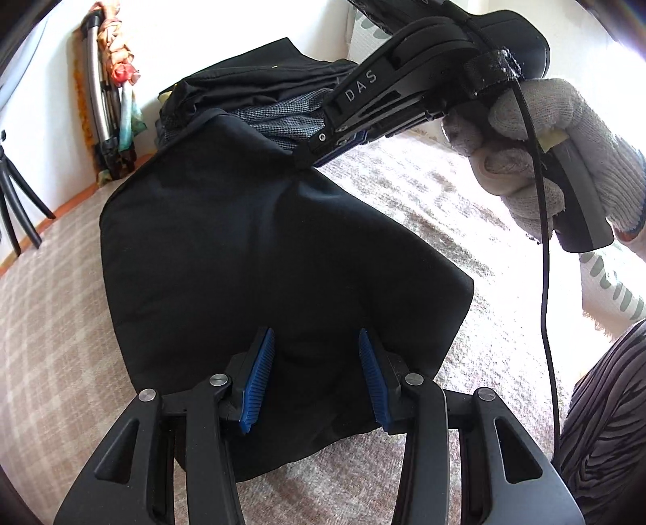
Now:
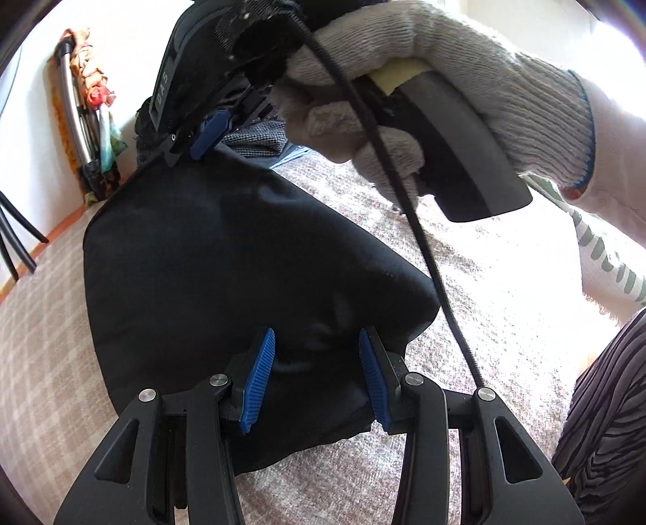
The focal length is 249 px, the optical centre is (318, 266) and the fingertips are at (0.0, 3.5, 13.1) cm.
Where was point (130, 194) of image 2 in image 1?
[154, 174]
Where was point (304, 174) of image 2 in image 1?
[329, 171]
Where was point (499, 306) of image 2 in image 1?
[509, 309]
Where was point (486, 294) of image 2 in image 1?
[498, 297]
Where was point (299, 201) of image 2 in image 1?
[336, 197]
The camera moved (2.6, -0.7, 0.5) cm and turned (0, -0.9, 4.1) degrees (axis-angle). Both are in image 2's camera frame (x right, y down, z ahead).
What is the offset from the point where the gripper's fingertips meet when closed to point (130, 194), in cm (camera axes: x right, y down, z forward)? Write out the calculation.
Match in image 1: (154, 174)
Lens distortion: too large to triangulate
Estimated depth ≈ 16.9 cm
Right of the camera ≈ -16.9 cm
Down from the camera ≈ -6.5 cm
From the fingertips = (right, down, depth) - fingertips = (-16.9, -6.5, 16.9) - (0.0, 3.5, 13.1) = (-16.9, -10.0, 3.8) cm
Would closing now pinch that exact spot? no
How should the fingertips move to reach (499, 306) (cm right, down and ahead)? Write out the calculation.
Match in image 1: (509, 309)
Lens distortion: too large to triangulate
Estimated depth ≈ 15.7 cm
Right of the camera ≈ 14.3 cm
Down from the camera ≈ 3.2 cm
From the fingertips = (right, down, depth) - fingertips = (14.3, 3.2, 15.7) - (0.0, 3.5, 13.1) = (14.3, -0.3, 2.6) cm
Would closing now pinch that exact spot? no
